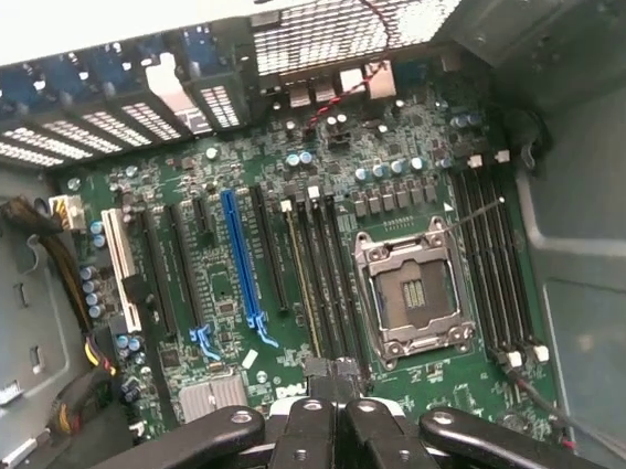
Q1. Which object lies further away from the lens, pixel [167, 447] or the empty processor socket @ [412, 296]?
A1. the empty processor socket @ [412, 296]

Q2. From the camera, how far is pixel [402, 35]?
A2. 26.3 cm

Q3. Let me check the distance from the empty processor socket @ [412, 296] to pixel [362, 342].
A3. 4.9 cm

Q4. Pixel [402, 35] to pixel [167, 447], how far?
A4. 25.5 cm

